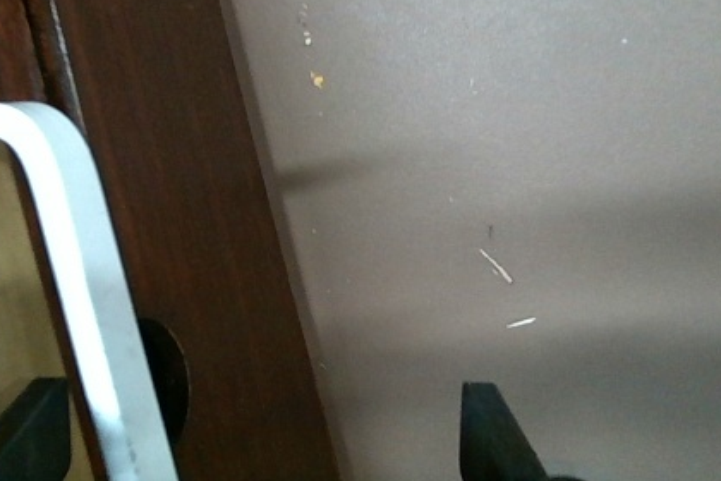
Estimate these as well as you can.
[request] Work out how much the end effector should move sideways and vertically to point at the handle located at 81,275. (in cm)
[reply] left 3.4, up 4.0
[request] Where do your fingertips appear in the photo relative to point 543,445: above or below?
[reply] above
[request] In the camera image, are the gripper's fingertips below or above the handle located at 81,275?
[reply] below
